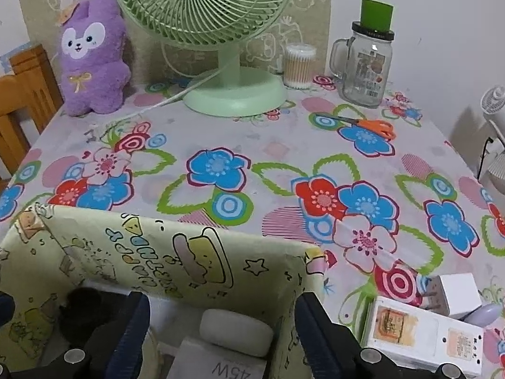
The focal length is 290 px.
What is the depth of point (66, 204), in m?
0.313
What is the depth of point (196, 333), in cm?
19.8
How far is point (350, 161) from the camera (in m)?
0.332
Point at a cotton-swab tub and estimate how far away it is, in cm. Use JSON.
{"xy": [300, 65], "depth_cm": 43.4}
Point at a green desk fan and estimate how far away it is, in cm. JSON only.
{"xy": [224, 18], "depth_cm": 27.3}
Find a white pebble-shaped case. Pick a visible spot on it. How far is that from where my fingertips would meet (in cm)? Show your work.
Where the fingertips would meet: pixel (223, 304), depth ≈ 12.9 cm
White pebble-shaped case: pixel (236, 332), depth ≈ 16.9 cm
Forward = object depth − fingertip depth = 16.9 − 12.9 = 4.0 cm
Right of the fingertips ≈ 0.8 cm
Down from the fingertips ≈ 2.9 cm
Distance = √(forward² + right² + down²) = √(4.0² + 0.8² + 2.9²) = 5.0 cm
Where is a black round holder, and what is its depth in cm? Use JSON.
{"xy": [82, 307], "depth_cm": 19.8}
